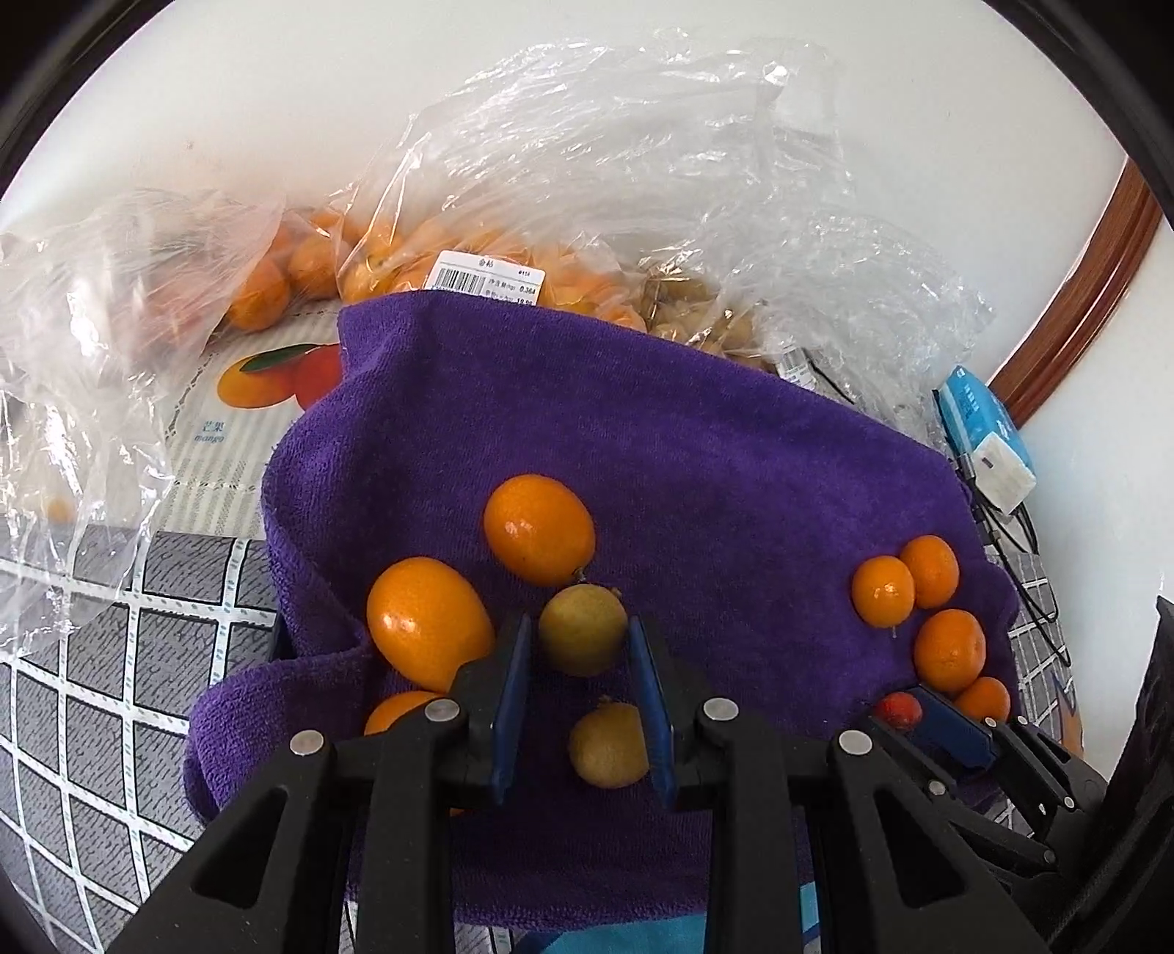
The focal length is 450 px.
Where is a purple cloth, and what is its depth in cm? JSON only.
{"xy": [735, 494], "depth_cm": 19.3}
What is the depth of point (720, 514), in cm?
18.5
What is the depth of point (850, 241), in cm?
21.5
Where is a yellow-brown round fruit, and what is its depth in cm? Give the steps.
Location: (585, 621)
Edges: (566, 674), (596, 584)
Size in the image = sqrt((596 - 566)**2 + (674 - 584)**2) = 95 px
True size ~ 2.6 cm
Distance = focal length * true size / size in the image = 450 * 2.6 / 95 = 12.3 cm
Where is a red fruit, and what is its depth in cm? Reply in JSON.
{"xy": [899, 710], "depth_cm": 13.5}
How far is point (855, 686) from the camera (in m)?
0.15
